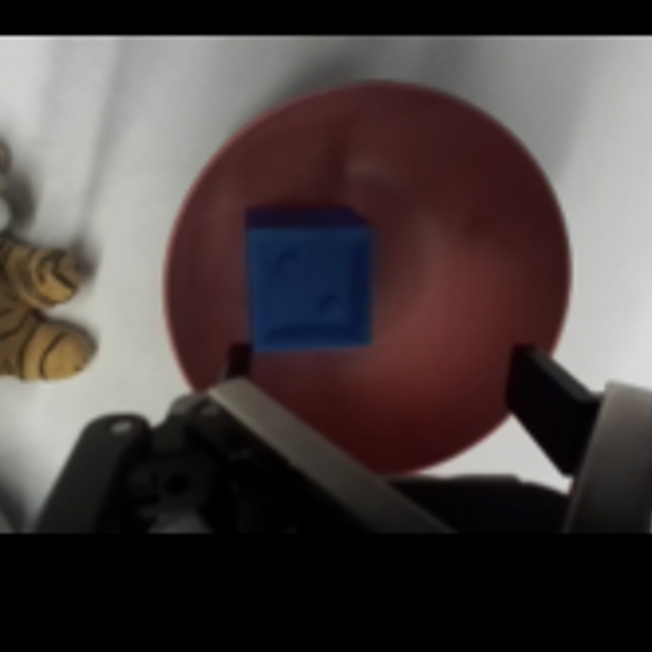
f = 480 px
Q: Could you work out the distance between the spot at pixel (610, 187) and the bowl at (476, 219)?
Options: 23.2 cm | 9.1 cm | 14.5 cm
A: 9.1 cm
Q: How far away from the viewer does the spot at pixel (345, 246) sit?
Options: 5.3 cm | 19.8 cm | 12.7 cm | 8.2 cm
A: 19.8 cm
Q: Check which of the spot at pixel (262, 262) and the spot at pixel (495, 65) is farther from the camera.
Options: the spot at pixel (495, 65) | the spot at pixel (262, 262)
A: the spot at pixel (495, 65)
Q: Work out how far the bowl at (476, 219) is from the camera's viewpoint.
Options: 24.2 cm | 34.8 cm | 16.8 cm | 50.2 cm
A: 24.2 cm
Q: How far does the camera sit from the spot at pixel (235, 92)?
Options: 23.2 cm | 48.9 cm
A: 23.2 cm
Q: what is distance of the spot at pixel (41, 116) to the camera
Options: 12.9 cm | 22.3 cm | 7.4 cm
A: 22.3 cm
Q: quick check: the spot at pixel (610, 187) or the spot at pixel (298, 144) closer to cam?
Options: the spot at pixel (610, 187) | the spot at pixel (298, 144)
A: the spot at pixel (298, 144)
